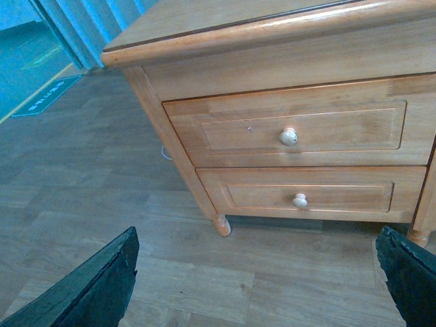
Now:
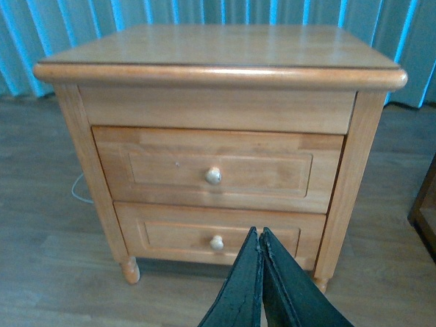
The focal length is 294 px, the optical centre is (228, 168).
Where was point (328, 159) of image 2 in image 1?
[428, 103]
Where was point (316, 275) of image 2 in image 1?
[415, 228]
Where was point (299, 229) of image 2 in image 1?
[393, 183]
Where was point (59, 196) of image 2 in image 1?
[153, 158]
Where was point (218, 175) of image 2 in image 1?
[293, 136]
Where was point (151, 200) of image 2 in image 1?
[230, 165]
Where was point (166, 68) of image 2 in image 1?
[222, 31]
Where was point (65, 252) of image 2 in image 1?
[165, 209]
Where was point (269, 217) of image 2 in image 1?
[356, 172]
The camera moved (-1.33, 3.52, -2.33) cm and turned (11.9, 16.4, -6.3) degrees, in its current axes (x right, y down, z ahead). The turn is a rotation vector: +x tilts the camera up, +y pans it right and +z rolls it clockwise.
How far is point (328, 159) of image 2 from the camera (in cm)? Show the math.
In image 1: (428, 103)
Lens distortion: small
Corrected for the turn = (428, 103) rotated by (-11.9, -16.4, 6.3) degrees = (322, 184)
Parallax in y = 184 - 159 = 25 px
Pixels from centre = 184 - 168 = 16 px
Depth = (focal length * move down - pixels from centre * move ahead) / parallax = (294 * 3.52 - 16 * (-2.33)) / 25 = (1034.88 - (-37.28)) / 25 = 1072.16 / 25 = 42.9 cm
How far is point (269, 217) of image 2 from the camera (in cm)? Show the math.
In image 1: (356, 172)
Lens distortion: small
Corrected for the turn = (356, 172) rotated by (-11.9, -16.4, 6.3) degrees = (262, 241)
Parallax in y = 241 - 217 = 24 px
Pixels from centre = 241 - 168 = 73 px
Depth = (focal length * move down - pixels from centre * move ahead) / parallax = (294 * 3.52 - 73 * (-2.33)) / 24 = (1034.88 - (-170.09)) / 24 = 1204.97 / 24 = 50.2 cm
